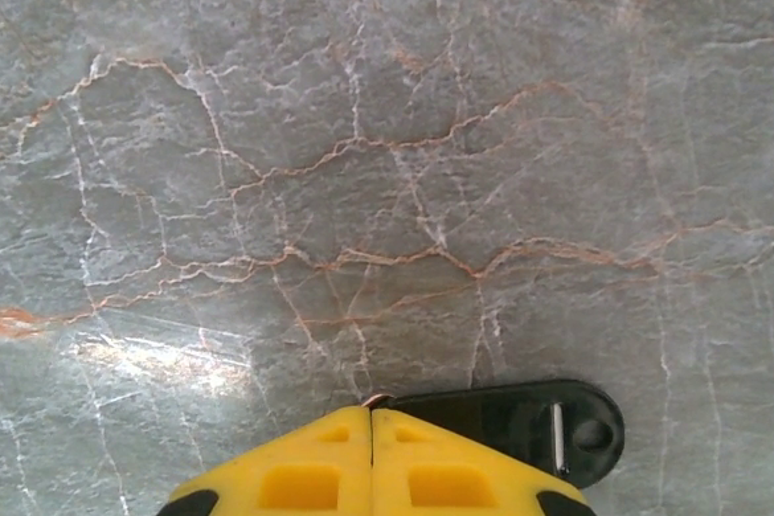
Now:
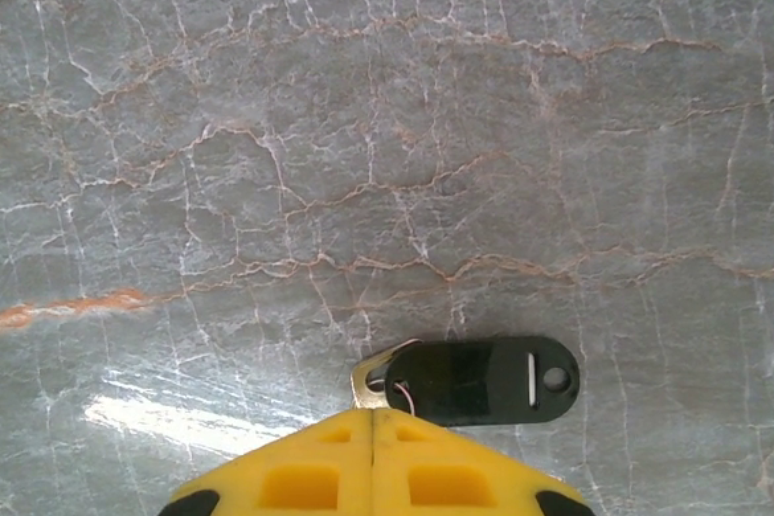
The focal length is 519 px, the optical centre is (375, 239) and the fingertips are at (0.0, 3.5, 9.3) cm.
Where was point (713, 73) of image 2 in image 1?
out of view
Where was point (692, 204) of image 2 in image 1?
out of view
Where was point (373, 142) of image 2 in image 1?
[358, 74]
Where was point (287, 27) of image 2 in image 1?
out of view
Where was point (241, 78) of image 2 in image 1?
out of view
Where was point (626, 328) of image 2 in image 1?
[727, 332]
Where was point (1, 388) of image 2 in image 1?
out of view
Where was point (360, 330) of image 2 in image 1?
[352, 350]
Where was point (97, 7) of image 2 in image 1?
out of view
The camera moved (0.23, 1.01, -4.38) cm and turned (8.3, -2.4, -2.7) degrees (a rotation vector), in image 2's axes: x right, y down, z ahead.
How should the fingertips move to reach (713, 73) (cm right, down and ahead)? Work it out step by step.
Match in image 1: out of view, so can't triangulate
Estimated depth ≈ 12.3 cm
Right of the camera = (x - centre x) × depth / focal length = (713 - 375) × 12.3 / 519 = 8.0 cm
Down from the camera = (y - centre y) × depth / focal length = (73 - 239) × 12.3 / 519 = -3.9 cm
Offset = (right, down, depth) - fingertips = (8.0, -3.9, 12.3) - (0.0, 3.5, 9.3) = (8.0, -7.4, 3.0) cm
Is that point where the fingertips would close? no
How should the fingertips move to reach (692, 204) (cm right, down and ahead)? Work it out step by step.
Match in image 1: out of view, so can't triangulate
Estimated depth ≈ 12.5 cm
Right of the camera = (x - centre x) × depth / focal length = (692 - 375) × 12.5 / 519 = 7.6 cm
Down from the camera = (y - centre y) × depth / focal length = (204 - 239) × 12.5 / 519 = -0.8 cm
Offset = (right, down, depth) - fingertips = (7.6, -0.8, 12.5) - (0.0, 3.5, 9.3) = (7.6, -4.3, 3.2) cm
Is that point where the fingertips would close? no
